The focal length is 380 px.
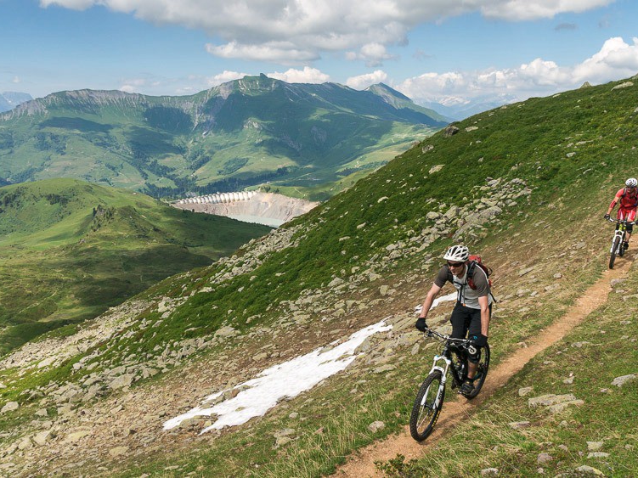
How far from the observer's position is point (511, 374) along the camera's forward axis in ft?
41.8

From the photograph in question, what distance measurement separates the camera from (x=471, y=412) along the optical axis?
11424 mm

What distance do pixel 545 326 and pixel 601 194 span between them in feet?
71.7

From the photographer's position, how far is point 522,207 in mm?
35691

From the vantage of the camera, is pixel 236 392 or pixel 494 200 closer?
pixel 236 392

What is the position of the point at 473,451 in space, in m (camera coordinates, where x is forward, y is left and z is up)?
(9.02, -3.71, -5.08)

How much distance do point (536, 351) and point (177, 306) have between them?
50.6 m

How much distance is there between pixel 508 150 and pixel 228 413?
44.8 m

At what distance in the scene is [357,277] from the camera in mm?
38285

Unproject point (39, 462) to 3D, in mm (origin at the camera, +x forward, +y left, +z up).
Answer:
(27077, 19144, -15353)

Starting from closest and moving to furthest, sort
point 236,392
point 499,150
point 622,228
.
point 622,228 < point 236,392 < point 499,150

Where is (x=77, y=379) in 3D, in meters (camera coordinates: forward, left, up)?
(47.01, 28.79, -16.79)

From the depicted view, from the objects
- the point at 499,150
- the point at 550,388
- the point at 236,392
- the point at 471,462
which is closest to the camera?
the point at 471,462

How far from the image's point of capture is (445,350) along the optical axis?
11.1m

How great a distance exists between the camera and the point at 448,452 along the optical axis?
9.41 metres

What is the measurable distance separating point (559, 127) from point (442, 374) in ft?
167

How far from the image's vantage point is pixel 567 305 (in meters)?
16.6

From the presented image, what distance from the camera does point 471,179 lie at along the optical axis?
45581mm

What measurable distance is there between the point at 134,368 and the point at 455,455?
131 ft

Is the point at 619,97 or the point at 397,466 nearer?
the point at 397,466

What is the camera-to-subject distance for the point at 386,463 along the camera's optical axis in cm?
999

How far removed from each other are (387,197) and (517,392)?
141 ft

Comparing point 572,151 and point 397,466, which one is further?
point 572,151
